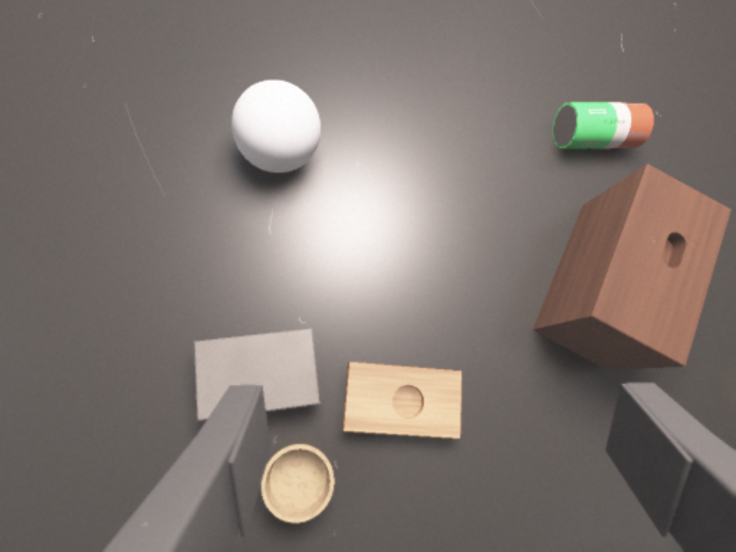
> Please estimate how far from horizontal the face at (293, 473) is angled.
0°
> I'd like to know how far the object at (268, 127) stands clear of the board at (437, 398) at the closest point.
129 mm
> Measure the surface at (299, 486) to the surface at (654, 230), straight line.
260 mm
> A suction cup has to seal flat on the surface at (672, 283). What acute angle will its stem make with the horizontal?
90°
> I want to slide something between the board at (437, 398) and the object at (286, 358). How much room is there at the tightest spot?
16 mm
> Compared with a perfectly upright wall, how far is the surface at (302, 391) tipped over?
90°
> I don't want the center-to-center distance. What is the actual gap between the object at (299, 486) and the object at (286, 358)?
21 mm
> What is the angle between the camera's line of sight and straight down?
15°
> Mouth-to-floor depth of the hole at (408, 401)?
7 mm
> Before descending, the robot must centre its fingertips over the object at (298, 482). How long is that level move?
61 mm
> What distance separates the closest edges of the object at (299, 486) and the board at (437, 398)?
17 mm
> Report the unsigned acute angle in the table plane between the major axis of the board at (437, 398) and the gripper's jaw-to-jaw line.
5°
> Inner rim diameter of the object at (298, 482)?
36 mm
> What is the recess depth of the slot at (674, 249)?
10 mm
